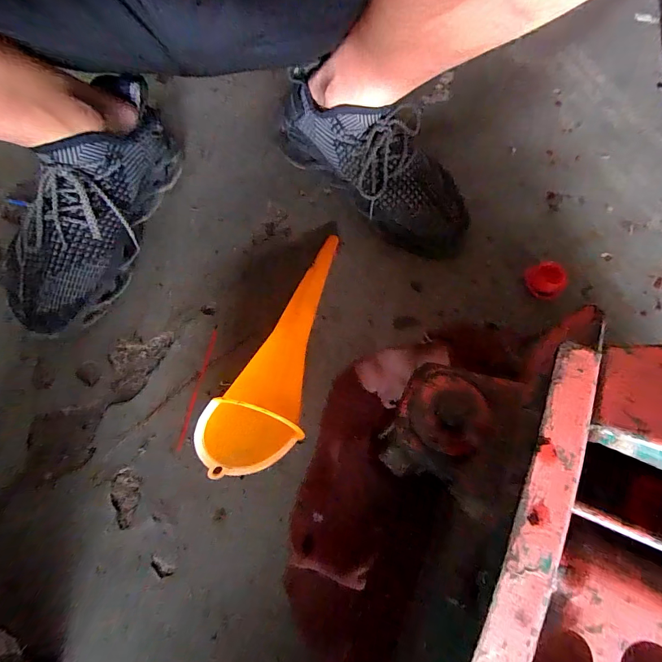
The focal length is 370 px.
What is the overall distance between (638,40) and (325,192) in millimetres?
718

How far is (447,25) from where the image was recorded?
0.235 metres

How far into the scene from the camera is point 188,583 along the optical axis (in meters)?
0.289

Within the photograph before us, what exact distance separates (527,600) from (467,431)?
106mm

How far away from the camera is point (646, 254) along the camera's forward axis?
43.6cm

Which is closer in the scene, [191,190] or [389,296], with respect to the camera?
[389,296]

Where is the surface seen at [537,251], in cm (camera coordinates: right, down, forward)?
(24.6, -9.5, 43.8)

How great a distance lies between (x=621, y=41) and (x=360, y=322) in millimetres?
806

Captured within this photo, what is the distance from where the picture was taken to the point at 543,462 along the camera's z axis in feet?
0.593

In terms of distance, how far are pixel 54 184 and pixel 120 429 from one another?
0.225 metres

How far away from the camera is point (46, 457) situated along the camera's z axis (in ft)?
1.068

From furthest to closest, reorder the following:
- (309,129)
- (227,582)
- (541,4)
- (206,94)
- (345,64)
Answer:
(206,94) → (309,129) → (345,64) → (227,582) → (541,4)

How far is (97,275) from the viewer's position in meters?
0.362

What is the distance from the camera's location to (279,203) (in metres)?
0.456

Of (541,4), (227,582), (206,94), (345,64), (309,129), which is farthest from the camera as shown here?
(206,94)

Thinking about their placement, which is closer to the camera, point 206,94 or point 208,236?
point 208,236

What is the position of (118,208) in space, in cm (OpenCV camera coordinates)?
(-20.8, -12.0, 35.9)

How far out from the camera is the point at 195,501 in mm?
315

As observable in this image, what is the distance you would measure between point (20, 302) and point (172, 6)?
280mm

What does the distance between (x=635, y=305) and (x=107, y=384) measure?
22.49 inches

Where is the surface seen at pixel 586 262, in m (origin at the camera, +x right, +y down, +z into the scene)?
(0.301, -0.080, 0.434)

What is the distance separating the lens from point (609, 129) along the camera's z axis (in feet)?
1.710

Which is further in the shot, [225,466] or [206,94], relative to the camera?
[206,94]
